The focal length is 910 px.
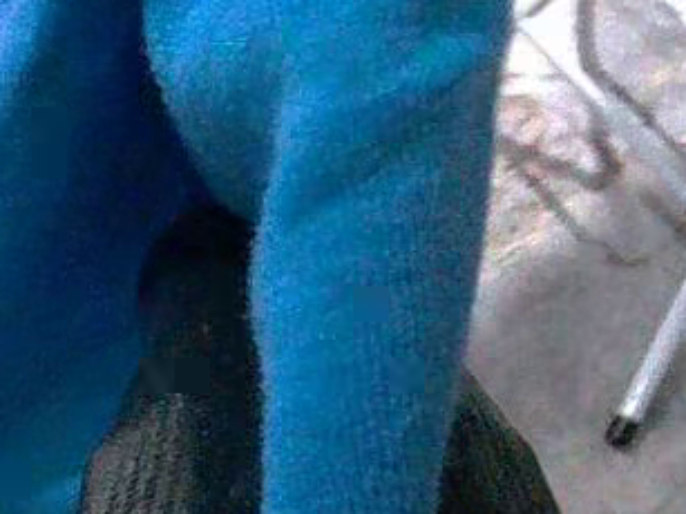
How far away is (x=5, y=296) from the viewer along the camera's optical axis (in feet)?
0.276

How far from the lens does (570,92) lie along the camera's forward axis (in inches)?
45.77

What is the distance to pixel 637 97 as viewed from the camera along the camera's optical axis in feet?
3.908

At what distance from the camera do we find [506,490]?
0.214 ft

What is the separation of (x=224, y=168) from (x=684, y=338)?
3.460 feet

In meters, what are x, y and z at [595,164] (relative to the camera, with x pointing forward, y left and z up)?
(1.122, -0.294, 0.110)

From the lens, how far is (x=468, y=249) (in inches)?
2.37

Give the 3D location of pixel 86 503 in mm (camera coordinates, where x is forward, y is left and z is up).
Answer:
(60, 18, -17)

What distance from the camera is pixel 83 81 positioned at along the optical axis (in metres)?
0.072

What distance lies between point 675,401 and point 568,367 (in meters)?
0.121

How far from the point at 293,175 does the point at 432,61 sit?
1.1 cm

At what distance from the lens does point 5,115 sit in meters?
0.073

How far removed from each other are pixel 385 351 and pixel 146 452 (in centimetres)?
1.8

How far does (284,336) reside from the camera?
5.7cm

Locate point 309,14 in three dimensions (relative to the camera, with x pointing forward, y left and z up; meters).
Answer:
(0.056, 0.002, 0.015)

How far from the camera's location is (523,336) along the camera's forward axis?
981 mm

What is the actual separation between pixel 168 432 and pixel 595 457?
940mm

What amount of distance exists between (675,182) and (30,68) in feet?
3.234
